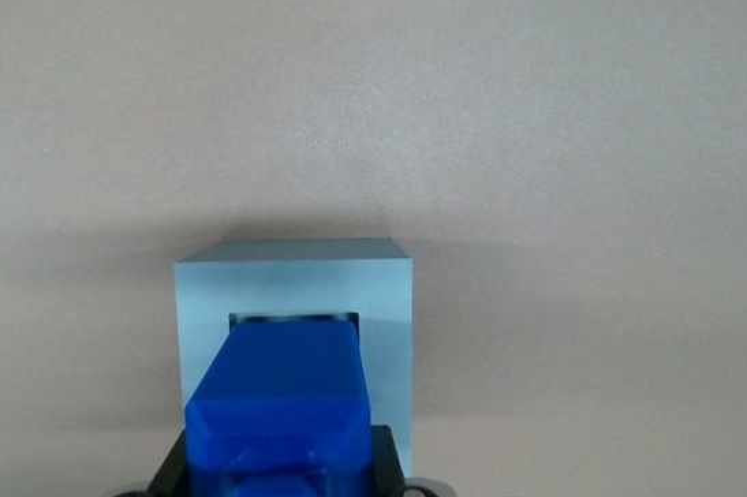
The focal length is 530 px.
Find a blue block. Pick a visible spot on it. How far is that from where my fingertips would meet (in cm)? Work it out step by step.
Where the fingertips would meet: at (289, 439), depth ≈ 15.5 cm
Blue block: at (279, 418), depth ≈ 13.1 cm
Ahead = object depth − fingertip depth = 13.1 − 15.5 = -2.4 cm
Right of the fingertips ≈ -0.1 cm
Down from the fingertips ≈ -1.4 cm
Distance = √(ahead² + right² + down²) = √((-2.4)² + (-0.1)² + (-1.4)²) = 2.8 cm
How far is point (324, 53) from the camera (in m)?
0.264
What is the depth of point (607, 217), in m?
0.273
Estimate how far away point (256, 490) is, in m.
0.121
